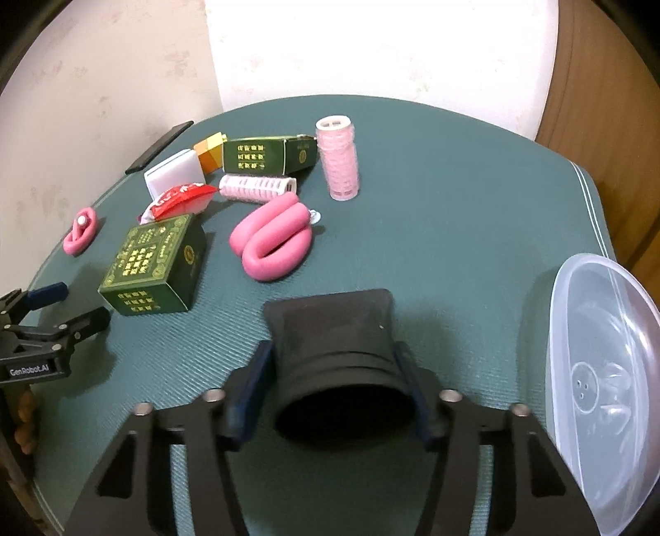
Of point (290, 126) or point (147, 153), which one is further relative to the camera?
point (147, 153)

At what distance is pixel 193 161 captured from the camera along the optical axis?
8.48 inches

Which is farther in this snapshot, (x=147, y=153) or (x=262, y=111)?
(x=147, y=153)

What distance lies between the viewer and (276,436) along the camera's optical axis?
0.106 metres

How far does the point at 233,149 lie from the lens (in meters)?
0.191

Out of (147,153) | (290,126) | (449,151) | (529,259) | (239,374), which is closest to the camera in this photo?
(239,374)

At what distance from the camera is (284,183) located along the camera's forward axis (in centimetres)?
19.2

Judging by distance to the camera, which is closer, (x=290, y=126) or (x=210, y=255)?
(x=210, y=255)

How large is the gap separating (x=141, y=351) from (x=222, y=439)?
0.119m

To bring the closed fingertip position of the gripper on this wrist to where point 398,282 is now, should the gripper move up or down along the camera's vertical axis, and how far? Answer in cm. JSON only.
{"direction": "up", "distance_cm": 3.5}

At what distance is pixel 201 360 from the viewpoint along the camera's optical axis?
131 millimetres

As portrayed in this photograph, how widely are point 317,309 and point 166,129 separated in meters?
0.583

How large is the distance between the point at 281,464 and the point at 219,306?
0.102 metres

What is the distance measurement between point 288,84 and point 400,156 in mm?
460

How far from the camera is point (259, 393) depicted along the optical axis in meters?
0.088

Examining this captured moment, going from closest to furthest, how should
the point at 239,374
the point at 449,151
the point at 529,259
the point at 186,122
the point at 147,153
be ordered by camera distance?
the point at 239,374, the point at 529,259, the point at 449,151, the point at 147,153, the point at 186,122

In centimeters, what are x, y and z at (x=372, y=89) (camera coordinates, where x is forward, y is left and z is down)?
(45.3, -9.4, -43.1)

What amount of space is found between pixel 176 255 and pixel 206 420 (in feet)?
0.363

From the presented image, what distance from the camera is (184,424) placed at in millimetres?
63

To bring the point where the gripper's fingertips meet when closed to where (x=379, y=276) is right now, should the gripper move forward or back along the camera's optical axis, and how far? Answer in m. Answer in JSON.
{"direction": "forward", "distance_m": 0.033}

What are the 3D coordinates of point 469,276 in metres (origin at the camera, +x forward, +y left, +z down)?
(0.157, -0.095, -0.002)

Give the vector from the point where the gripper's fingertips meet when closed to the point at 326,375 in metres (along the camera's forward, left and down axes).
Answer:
(-0.048, 0.003, -0.004)

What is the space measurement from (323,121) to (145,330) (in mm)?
199

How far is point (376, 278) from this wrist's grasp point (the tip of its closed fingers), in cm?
5.6

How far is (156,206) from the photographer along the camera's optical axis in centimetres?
16.7

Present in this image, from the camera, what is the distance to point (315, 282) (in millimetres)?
161

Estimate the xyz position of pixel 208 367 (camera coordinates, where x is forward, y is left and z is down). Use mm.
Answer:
(129, 70, 51)
